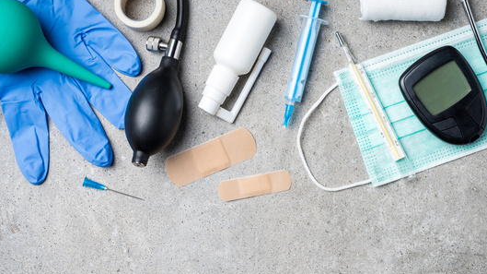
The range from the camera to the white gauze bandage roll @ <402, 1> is 0.37 metres.
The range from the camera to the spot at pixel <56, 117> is 0.40 metres.
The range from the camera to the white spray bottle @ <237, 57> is 0.37 metres.
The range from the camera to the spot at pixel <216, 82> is 0.38 metres.
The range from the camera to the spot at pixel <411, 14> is 0.38 metres.
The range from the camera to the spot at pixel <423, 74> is 0.37 metres.
